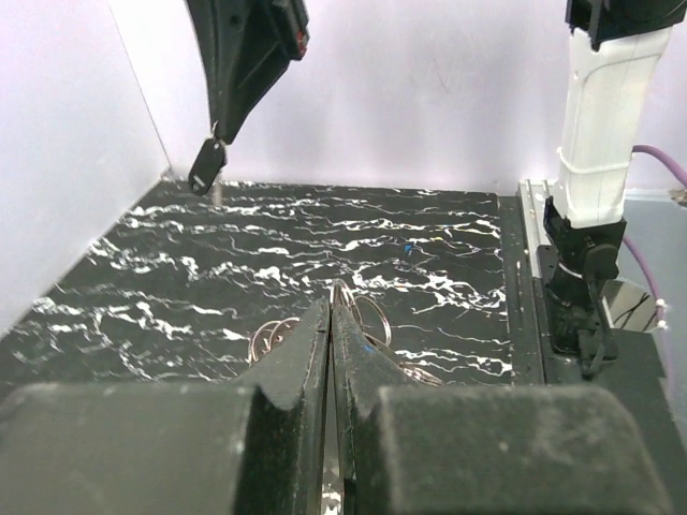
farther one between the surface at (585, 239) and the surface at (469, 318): surface at (469, 318)
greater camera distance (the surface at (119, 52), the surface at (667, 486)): surface at (119, 52)
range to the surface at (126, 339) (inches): 22.9
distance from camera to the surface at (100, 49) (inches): 29.0
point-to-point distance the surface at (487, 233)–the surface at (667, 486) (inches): 27.3
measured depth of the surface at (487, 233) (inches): 26.9
